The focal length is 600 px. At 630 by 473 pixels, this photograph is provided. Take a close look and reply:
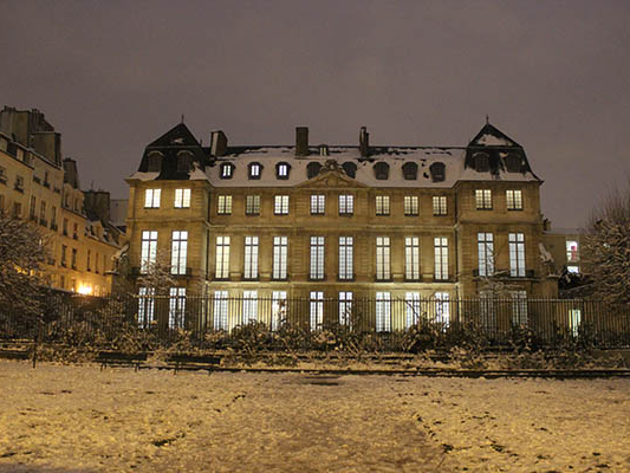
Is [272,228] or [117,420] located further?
[272,228]

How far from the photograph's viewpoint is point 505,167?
38.0m

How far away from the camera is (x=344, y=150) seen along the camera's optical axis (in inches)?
1644

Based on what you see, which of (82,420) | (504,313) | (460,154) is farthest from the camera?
(460,154)

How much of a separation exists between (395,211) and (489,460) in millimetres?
32431

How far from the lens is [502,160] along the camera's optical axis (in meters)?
38.2

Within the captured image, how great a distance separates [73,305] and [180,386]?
1187 centimetres

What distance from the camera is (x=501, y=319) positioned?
33.3m

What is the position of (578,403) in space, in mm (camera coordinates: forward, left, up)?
(11116, -4916, -3119)

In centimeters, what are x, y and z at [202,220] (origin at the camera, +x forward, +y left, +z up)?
(3767, 703, 100)

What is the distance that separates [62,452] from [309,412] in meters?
4.47

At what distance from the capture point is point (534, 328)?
72.6ft

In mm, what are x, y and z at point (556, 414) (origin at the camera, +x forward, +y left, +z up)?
(9755, -3945, -2910)

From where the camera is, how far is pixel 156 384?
13445 mm

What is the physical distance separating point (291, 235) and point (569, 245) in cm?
4428

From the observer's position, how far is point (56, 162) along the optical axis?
1778 inches

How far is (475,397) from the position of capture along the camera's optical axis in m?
11.9

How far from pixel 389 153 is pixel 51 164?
2450 centimetres

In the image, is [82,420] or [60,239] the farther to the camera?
[60,239]

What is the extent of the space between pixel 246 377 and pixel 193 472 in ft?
31.7

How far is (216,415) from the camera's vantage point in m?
9.45

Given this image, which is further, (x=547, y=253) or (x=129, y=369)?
(x=547, y=253)

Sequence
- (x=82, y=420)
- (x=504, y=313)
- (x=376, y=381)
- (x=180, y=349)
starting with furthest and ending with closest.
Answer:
1. (x=504, y=313)
2. (x=180, y=349)
3. (x=376, y=381)
4. (x=82, y=420)
